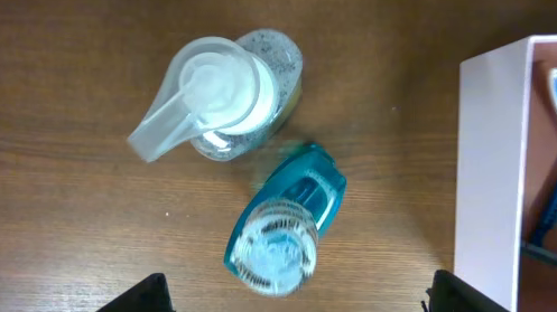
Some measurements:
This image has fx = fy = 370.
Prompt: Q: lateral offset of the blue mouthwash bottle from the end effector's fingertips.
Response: 0.2 in left.

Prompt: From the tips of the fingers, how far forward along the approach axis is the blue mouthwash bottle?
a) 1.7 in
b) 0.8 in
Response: a) 1.7 in

